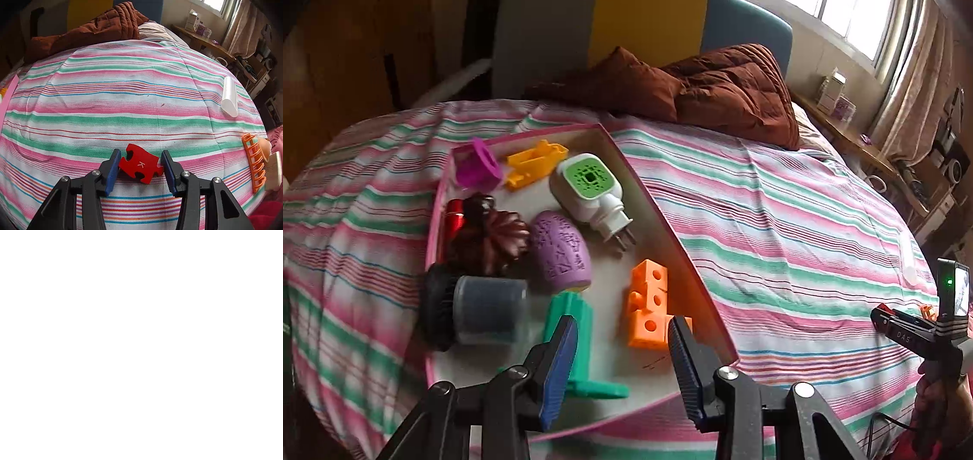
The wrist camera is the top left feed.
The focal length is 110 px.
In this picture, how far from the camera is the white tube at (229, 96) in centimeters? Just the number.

17.4

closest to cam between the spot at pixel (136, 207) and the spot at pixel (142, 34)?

spot at pixel (136, 207)

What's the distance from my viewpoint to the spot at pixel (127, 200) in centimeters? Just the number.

9.4

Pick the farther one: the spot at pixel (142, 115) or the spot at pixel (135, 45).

spot at pixel (135, 45)

